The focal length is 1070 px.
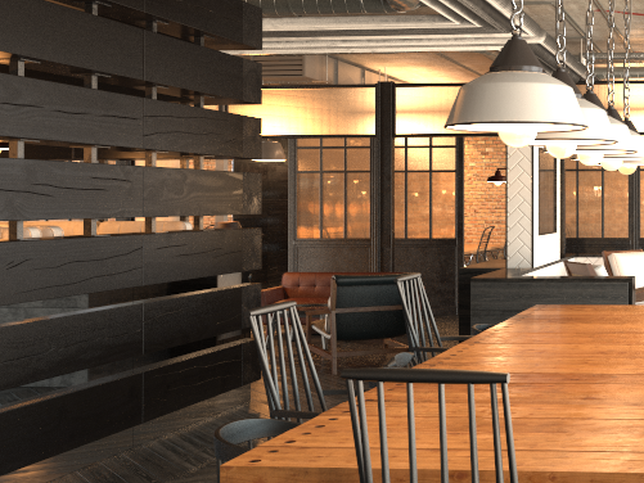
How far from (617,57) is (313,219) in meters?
4.71

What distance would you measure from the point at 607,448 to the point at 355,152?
1136cm

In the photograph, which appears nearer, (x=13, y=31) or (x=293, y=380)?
(x=293, y=380)

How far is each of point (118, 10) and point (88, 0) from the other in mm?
305

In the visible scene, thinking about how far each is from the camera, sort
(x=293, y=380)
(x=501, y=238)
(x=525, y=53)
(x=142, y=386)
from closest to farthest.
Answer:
(x=525, y=53), (x=293, y=380), (x=142, y=386), (x=501, y=238)

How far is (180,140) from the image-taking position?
694cm

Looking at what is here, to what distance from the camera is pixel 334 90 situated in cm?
1264

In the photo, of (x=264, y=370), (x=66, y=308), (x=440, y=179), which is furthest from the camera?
(x=440, y=179)

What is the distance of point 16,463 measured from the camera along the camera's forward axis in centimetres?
565

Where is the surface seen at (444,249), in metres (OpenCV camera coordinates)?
(1.47, 0.11, 13.31)

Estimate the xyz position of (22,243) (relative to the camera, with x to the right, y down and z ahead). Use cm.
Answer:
(-133, 0, 565)

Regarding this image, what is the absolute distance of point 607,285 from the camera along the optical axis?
7445 millimetres

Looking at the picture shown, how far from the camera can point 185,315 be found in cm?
704

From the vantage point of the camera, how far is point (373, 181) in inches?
535

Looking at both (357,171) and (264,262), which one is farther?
(264,262)

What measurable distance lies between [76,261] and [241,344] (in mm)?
1913

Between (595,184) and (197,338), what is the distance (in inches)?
267

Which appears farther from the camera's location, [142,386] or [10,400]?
[142,386]

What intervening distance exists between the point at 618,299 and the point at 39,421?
373 cm

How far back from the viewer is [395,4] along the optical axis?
7611mm

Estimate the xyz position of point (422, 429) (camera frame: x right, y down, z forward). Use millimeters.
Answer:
(257, 482, 2804)

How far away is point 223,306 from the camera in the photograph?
7.48 m

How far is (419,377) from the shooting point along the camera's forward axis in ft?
7.26
